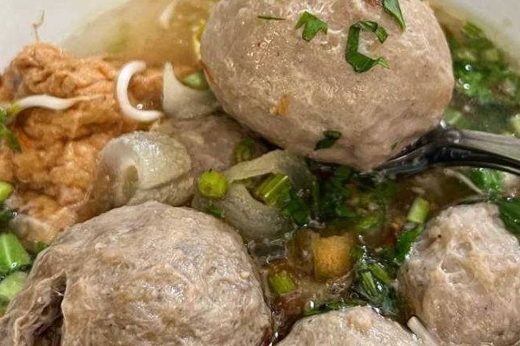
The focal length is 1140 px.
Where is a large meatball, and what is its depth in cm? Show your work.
Pixel: (319, 62)
Opposite edges: (213, 9), (443, 109)
Apparent size = √((443 - 213)² + (109 - 9)²) = 251 px
Physical size ≈ 6.8 cm
Depth = focal length × physical size / apparent size = 1140 × 6.8 / 251 = 30.9 cm
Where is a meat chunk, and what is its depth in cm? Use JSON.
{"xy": [144, 335], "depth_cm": 27.5}
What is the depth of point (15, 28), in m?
0.356
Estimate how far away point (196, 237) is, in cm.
29.3
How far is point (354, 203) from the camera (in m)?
0.336
